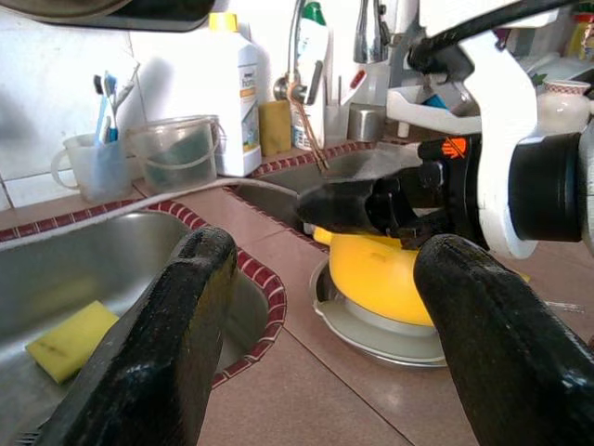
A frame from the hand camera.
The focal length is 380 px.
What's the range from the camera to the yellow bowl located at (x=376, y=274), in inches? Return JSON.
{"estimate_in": 9.1}
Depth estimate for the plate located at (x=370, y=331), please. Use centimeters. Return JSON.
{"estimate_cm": 23.8}
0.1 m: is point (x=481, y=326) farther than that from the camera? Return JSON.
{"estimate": false}
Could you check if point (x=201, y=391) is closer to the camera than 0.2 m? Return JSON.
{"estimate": true}
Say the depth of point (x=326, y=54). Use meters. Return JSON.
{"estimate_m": 0.655}
